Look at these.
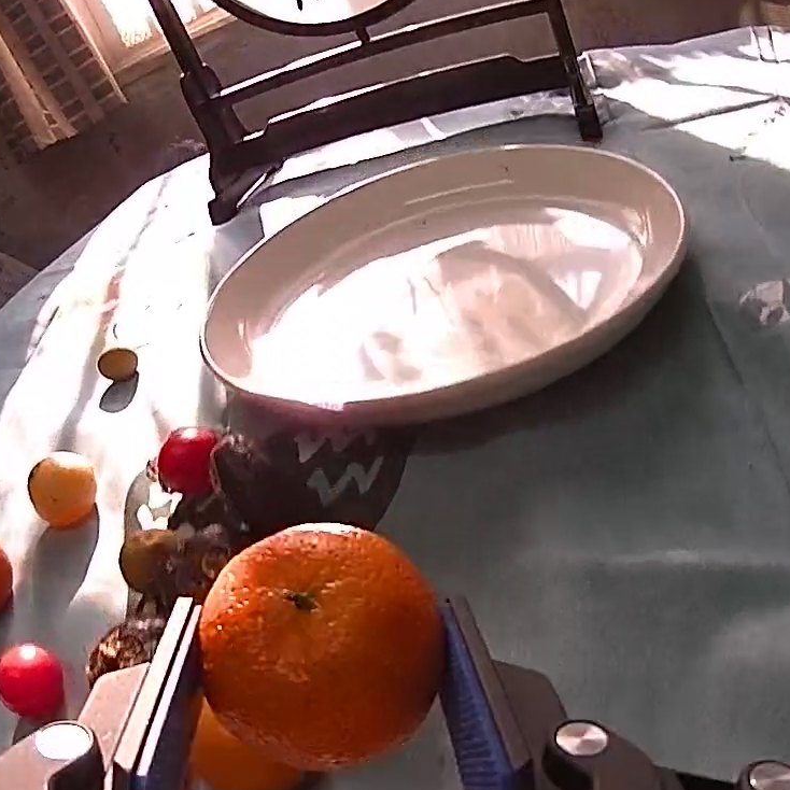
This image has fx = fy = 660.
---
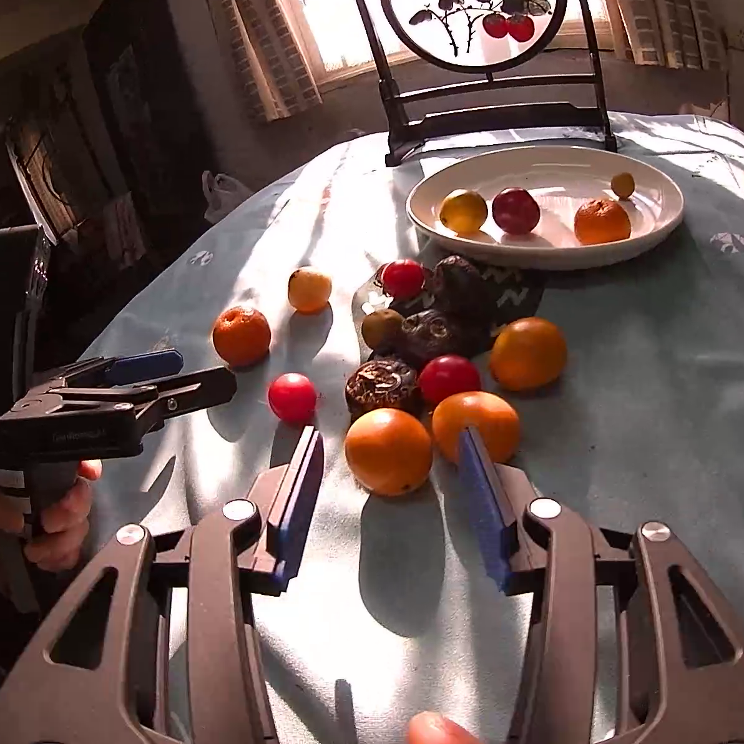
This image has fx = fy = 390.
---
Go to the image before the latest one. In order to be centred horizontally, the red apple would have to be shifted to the right.
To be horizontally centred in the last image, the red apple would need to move left.
